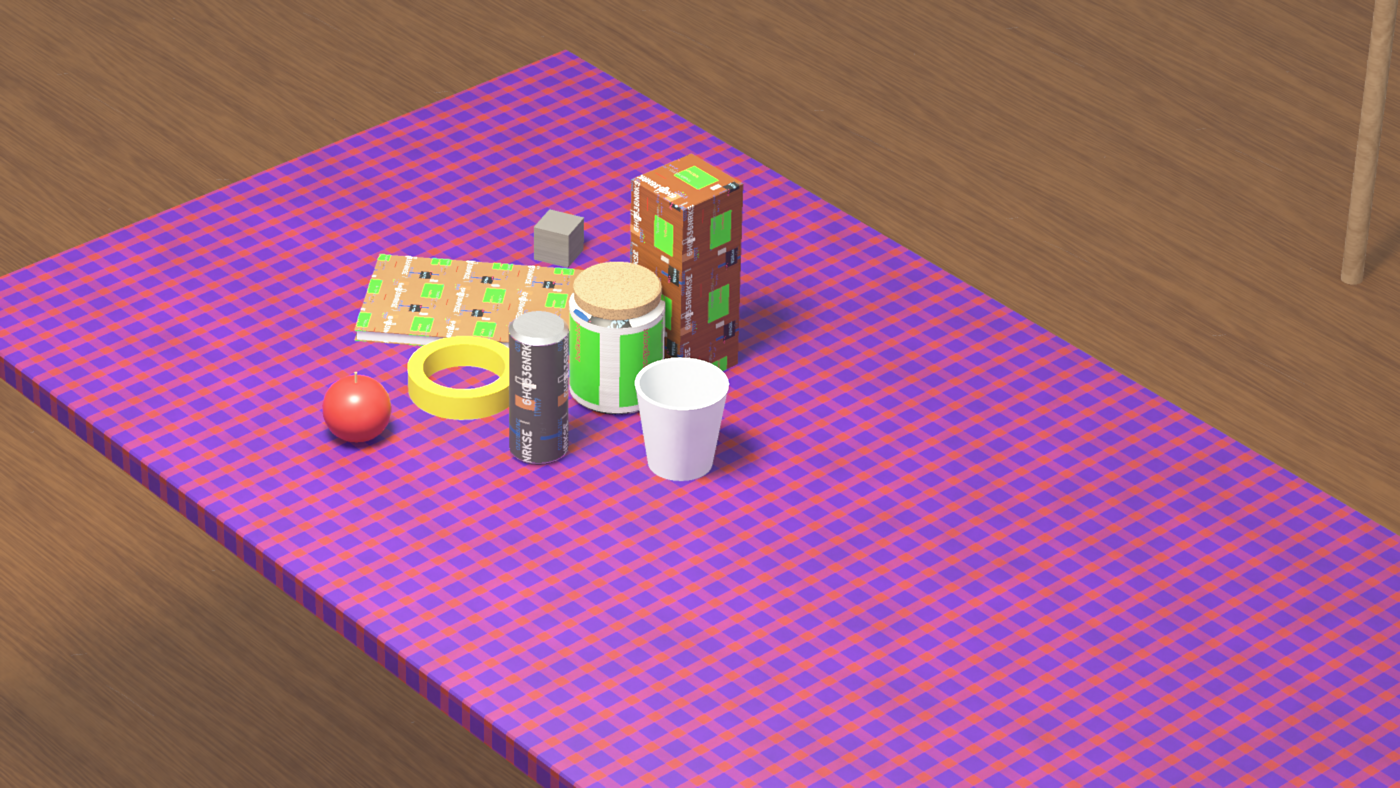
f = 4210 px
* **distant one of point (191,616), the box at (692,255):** Point (191,616).
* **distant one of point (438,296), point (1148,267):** Point (1148,267).
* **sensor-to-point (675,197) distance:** 3.77 metres.
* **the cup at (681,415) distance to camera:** 3.69 metres.
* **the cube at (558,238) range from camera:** 4.02 metres.
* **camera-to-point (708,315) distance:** 3.84 metres.
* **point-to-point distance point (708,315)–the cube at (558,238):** 0.24 metres.
